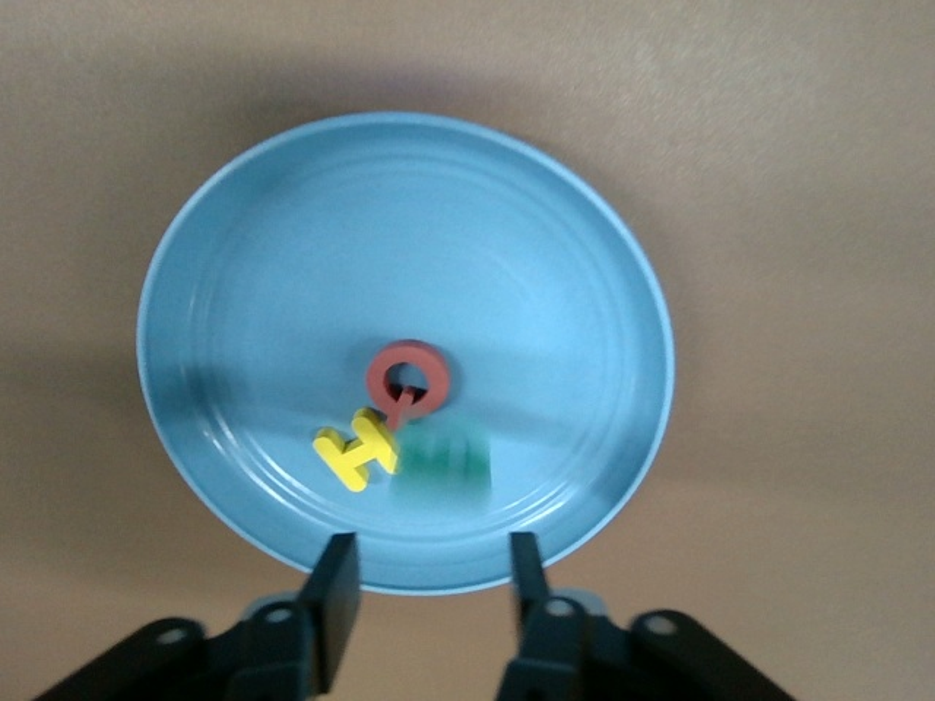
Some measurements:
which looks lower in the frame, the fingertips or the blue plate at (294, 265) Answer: The fingertips are lower in the frame.
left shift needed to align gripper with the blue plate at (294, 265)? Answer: Yes
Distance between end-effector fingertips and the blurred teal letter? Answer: The Euclidean distance from the gripper fingertips to the blurred teal letter is 8.0 centimeters.
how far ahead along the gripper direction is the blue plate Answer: The forward offset of the blue plate from the gripper's fingertips along the gripper's axis is 5.6 centimeters.
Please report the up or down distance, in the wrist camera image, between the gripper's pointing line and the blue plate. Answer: In the wrist view, the vertical jog that puts the tool tip in line with the blue plate is 8.6 centimeters up.
